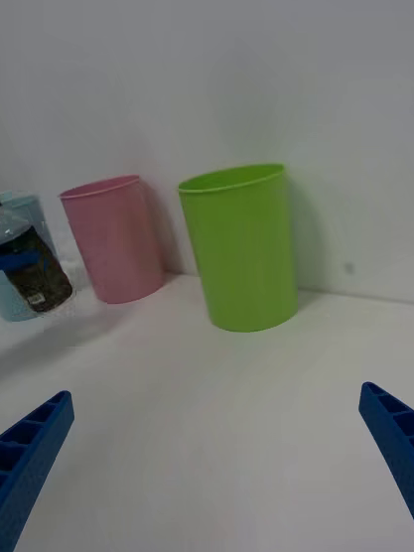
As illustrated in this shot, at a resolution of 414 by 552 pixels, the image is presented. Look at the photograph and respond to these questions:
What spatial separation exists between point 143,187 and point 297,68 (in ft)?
1.237

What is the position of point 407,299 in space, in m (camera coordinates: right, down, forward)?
(0.288, 0.033, 0.552)

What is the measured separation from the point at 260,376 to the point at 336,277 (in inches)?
8.82

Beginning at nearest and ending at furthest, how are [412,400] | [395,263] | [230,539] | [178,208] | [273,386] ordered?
[230,539] < [412,400] < [273,386] < [395,263] < [178,208]

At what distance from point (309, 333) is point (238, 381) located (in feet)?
0.432

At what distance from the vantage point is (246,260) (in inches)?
20.68

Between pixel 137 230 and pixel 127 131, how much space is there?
0.609 feet

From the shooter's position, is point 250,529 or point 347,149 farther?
point 347,149

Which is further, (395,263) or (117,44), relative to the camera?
(117,44)

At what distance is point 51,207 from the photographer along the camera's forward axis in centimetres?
104.3

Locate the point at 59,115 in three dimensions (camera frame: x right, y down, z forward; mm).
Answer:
(-313, -340, 836)

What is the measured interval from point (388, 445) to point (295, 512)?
25.2 centimetres

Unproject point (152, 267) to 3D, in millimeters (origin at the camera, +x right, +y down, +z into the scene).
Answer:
(-108, -16, 779)

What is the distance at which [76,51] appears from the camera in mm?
710

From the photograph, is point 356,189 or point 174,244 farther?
point 174,244

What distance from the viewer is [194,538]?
0.324m

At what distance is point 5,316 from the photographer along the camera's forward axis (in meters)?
0.801

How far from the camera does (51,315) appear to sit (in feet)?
2.581

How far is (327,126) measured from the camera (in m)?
0.507

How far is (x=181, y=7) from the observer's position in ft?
1.803

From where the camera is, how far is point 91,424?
472 millimetres

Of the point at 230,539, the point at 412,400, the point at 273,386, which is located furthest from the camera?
the point at 273,386

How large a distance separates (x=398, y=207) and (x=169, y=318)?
0.393 meters
